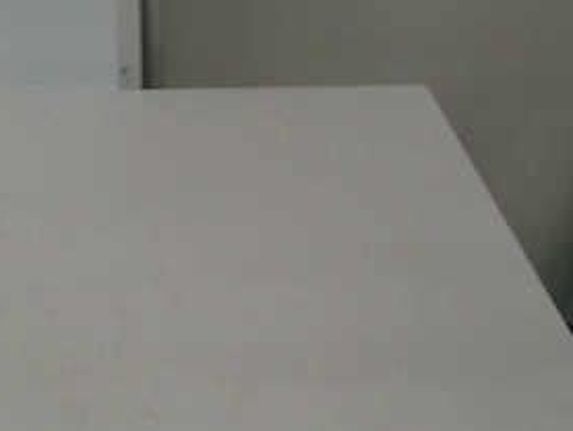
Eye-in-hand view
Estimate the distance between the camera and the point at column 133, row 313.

Close to 47.8 centimeters.

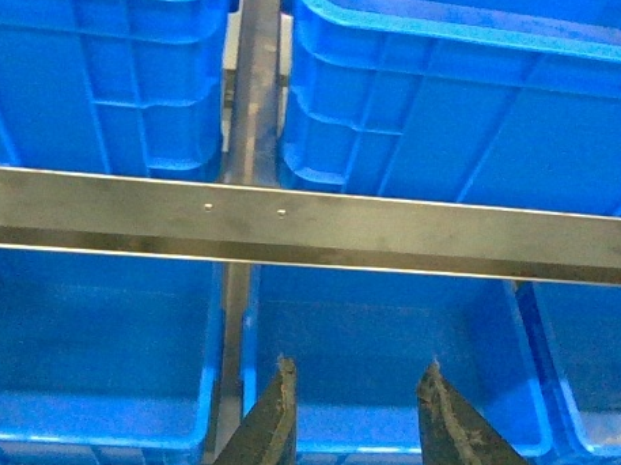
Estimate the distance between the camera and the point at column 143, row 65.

Close to 31.4 centimeters.

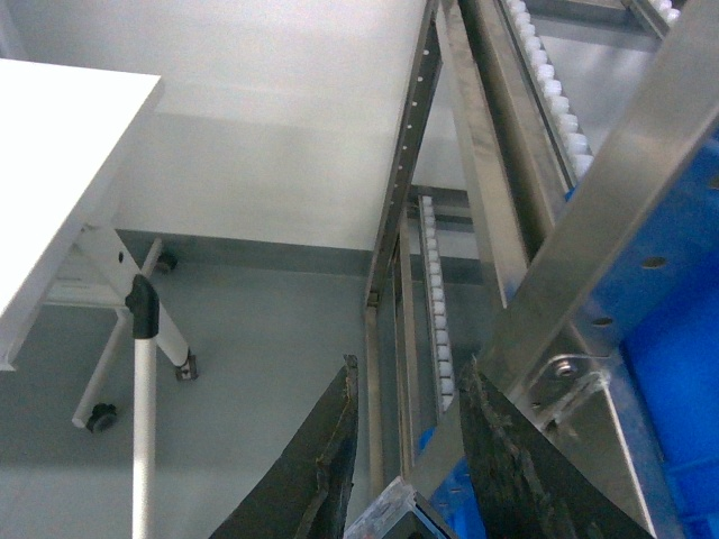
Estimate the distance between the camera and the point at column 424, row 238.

Close to 106.6 centimeters.

